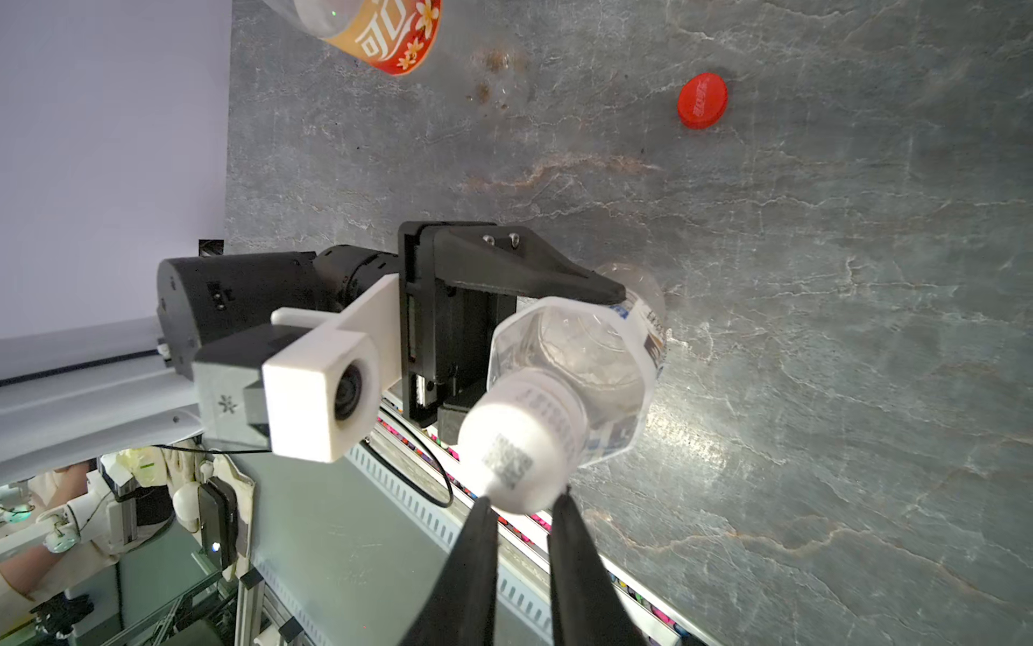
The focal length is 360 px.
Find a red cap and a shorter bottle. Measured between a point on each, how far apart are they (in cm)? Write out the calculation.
Red cap: pixel (705, 92), depth: about 23.2 cm
Shorter bottle: pixel (561, 409), depth: about 9.6 cm
Gap across the image: about 18.9 cm
Depth gap = 23.2 - 9.6 = 13.6 cm
Total distance = sqrt(gap across the image^2 + depth gap^2) = sqrt(18.9^2 + 13.6^2) = 23.3 cm
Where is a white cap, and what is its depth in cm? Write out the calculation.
Position in the image: (522, 434)
Opposite edges: (470, 410), (574, 469)
Size in pixels = sqrt((574 - 470)^2 + (469 - 410)^2) = 120 px
Actual size: about 3.0 cm
Depth = focal length * actual size / size in pixels = 360 * 3.0 / 120 = 9.0 cm
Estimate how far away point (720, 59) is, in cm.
23.5
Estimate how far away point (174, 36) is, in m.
0.469
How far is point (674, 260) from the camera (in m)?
0.265
